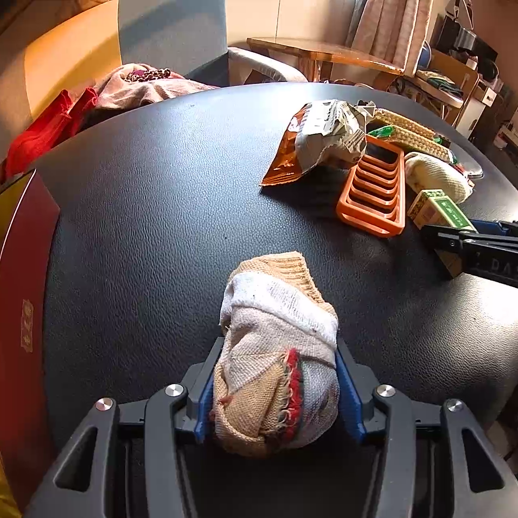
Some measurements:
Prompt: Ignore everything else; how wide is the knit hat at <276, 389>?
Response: approx. 46 millimetres

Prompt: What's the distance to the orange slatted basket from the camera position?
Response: approx. 174 millimetres

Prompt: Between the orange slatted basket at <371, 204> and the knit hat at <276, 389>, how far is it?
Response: approx. 153 millimetres

